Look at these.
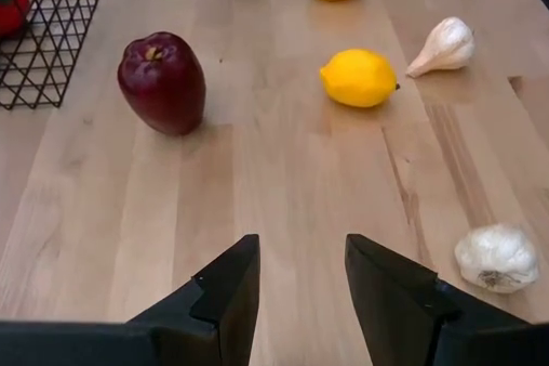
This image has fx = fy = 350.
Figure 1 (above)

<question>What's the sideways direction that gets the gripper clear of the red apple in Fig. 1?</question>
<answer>Right</answer>
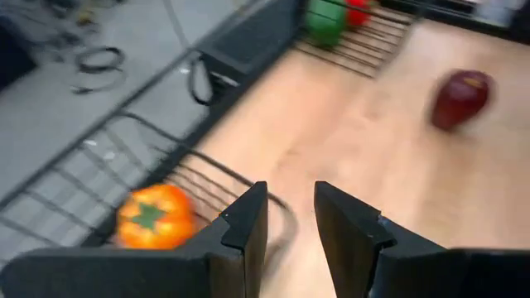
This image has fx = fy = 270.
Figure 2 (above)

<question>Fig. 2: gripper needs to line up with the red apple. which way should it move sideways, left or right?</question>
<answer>Right</answer>
